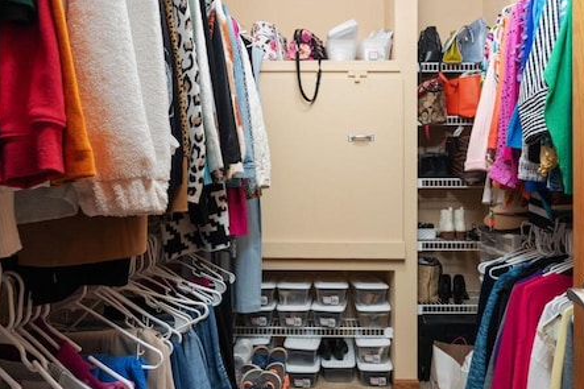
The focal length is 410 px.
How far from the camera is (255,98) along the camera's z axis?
1.61 meters

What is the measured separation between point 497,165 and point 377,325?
1174 mm

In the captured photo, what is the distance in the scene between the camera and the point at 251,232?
1.95 metres

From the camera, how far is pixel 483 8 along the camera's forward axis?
249 centimetres

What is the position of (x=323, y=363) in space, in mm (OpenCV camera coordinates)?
(177, 923, 2217)

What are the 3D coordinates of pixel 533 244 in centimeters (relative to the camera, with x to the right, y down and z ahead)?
(103, 21, 168)

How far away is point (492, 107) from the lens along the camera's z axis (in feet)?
5.19

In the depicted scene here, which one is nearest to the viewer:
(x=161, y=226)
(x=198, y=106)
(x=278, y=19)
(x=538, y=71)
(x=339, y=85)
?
(x=198, y=106)

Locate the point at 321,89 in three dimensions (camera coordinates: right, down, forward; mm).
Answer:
(153, -541, 2088)

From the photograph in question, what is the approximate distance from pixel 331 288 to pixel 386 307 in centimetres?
31

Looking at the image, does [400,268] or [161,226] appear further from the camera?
[400,268]

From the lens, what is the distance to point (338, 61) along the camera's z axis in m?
2.11

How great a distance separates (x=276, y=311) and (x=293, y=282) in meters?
0.18

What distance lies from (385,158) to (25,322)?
166 centimetres

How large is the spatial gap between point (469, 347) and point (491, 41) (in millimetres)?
1438

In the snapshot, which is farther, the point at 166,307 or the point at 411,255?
the point at 411,255

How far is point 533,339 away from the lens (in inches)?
48.4

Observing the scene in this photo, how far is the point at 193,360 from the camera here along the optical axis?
114 centimetres

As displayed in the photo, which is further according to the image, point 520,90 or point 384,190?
point 384,190

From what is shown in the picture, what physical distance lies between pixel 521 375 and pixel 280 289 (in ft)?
4.15

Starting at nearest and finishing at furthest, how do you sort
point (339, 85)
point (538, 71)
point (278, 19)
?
point (538, 71) → point (339, 85) → point (278, 19)

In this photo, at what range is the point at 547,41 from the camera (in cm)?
107

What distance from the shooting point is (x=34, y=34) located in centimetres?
51
